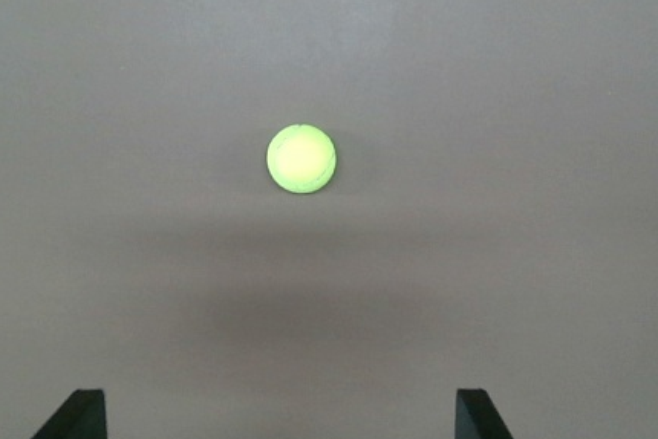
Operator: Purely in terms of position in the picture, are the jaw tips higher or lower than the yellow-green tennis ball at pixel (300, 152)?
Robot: The jaw tips are lower in the picture.
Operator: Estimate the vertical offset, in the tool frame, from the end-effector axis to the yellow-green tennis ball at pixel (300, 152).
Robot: Around 4.9 centimetres up, I think.
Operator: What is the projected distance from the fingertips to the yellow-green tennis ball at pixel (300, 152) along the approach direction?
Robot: Close to 39.4 centimetres.
